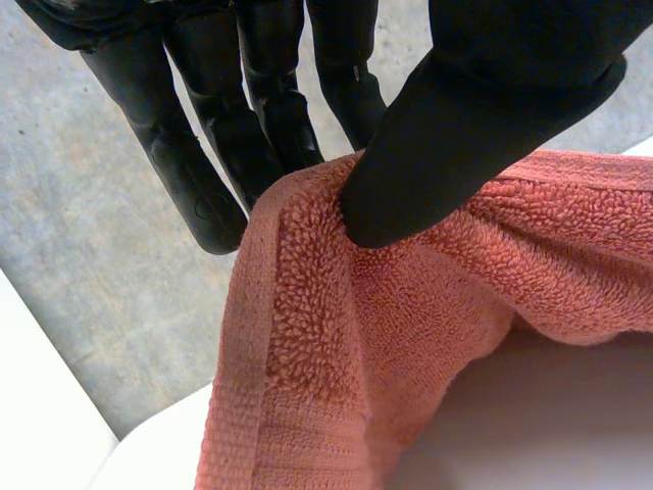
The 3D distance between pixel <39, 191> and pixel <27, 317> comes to 0.186 m.
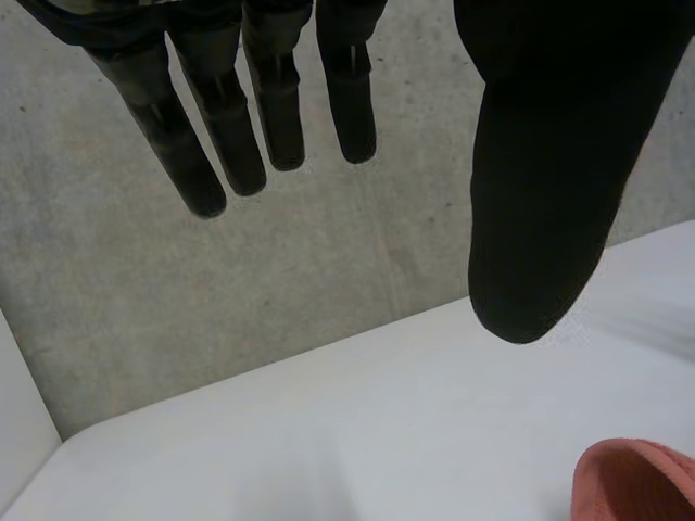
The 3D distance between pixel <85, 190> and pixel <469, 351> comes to 0.587 m.
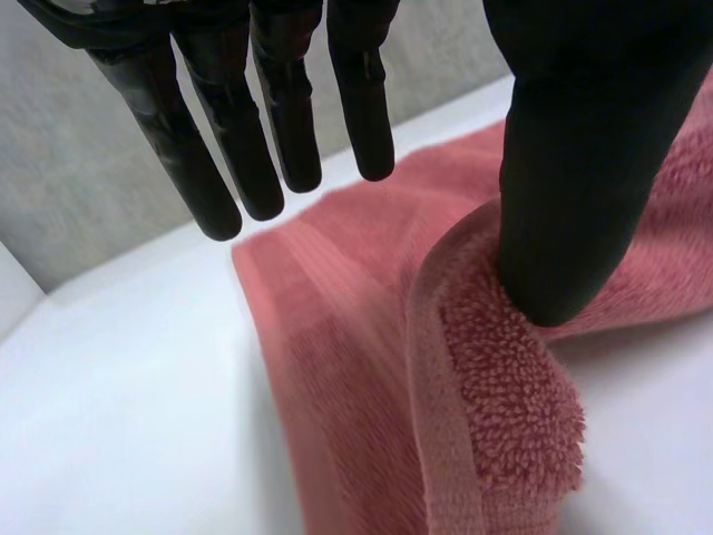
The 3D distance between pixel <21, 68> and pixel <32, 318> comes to 0.304 m.
